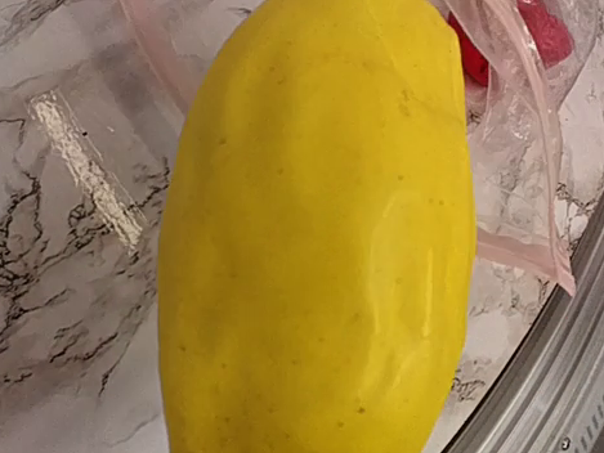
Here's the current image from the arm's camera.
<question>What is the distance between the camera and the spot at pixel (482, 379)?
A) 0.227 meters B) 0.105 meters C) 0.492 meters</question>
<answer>A</answer>
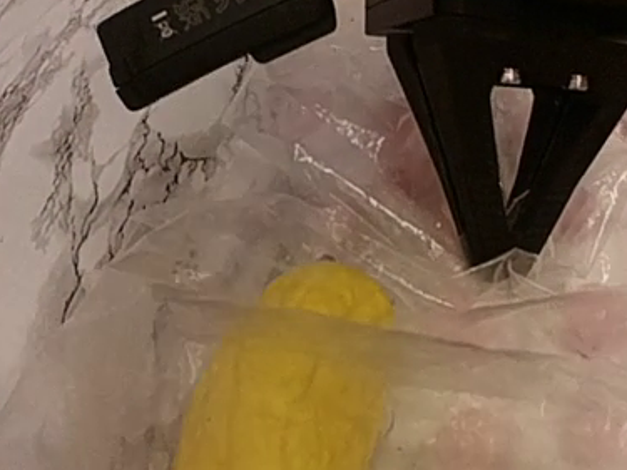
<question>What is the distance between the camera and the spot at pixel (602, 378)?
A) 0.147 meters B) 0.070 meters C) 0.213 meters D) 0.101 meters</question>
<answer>A</answer>
